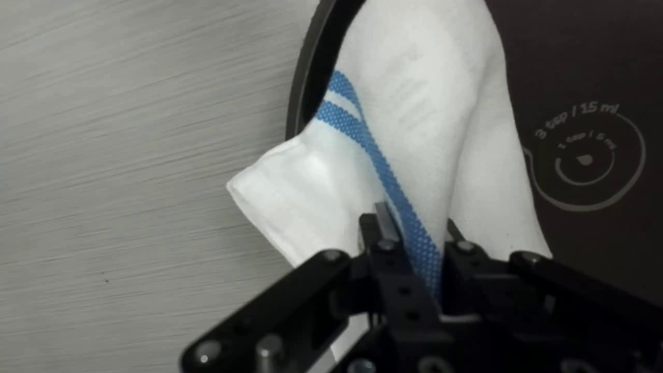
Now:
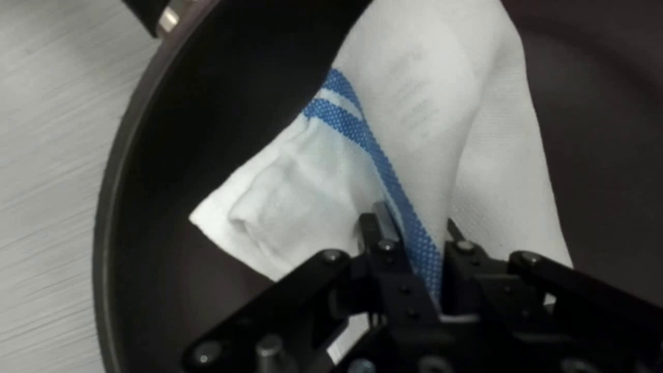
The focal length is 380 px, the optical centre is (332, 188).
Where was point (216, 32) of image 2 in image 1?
out of view
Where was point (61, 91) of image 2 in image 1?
out of view
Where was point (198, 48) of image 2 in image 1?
out of view
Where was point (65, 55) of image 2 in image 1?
out of view
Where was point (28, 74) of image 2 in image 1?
out of view
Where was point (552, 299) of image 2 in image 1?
on the gripper
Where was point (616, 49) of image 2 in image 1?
out of view
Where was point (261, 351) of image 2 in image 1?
on the gripper
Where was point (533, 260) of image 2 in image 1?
on the gripper
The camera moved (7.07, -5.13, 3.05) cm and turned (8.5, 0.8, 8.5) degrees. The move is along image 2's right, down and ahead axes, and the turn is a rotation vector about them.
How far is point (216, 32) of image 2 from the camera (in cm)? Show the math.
Match in image 1: out of view, so can't triangulate
Depth by eye ~ 14.6 cm
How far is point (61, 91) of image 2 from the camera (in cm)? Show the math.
Match in image 1: out of view, so can't triangulate
Depth by eye ~ 20.9 cm
